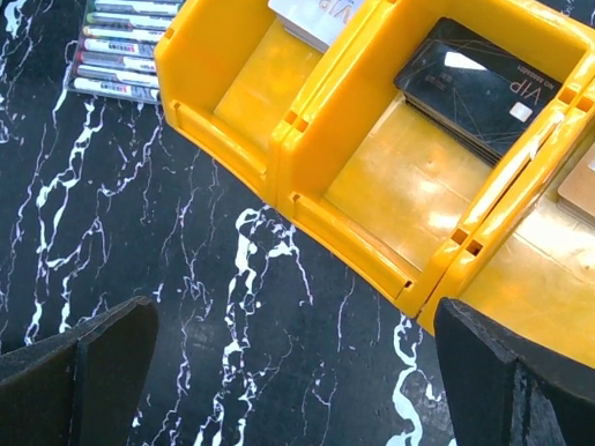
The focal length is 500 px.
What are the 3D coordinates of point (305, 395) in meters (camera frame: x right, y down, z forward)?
(0.006, 0.126, 0.359)

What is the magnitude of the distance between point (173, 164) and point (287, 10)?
0.503ft

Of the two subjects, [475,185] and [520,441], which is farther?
[475,185]

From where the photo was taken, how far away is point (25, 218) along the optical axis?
19.00 inches

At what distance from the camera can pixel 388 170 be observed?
354mm

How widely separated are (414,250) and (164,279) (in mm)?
206

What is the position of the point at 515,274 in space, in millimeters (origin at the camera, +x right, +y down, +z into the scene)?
(141, 33, 316)

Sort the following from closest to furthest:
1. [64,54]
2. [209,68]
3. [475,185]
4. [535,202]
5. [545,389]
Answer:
[545,389]
[535,202]
[475,185]
[209,68]
[64,54]

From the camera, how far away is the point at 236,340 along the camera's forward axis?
1.264ft

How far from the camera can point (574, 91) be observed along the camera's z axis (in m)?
0.246

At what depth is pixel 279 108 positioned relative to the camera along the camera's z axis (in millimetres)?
392

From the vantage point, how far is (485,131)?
0.307 meters

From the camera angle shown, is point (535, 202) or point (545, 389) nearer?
point (545, 389)

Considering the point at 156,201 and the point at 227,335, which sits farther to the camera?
the point at 156,201

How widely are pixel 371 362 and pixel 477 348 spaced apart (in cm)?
24.8

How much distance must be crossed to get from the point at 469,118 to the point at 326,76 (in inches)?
3.70

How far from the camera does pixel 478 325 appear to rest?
11.1 cm

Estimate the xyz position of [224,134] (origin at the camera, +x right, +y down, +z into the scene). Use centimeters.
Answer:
(-5.1, -6.2, 35.9)

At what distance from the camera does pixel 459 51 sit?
318 millimetres

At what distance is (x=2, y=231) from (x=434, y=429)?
0.431 metres

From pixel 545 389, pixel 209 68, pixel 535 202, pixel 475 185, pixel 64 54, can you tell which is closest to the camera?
pixel 545 389

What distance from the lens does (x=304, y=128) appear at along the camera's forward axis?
0.982 ft

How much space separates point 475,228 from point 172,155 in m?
0.268
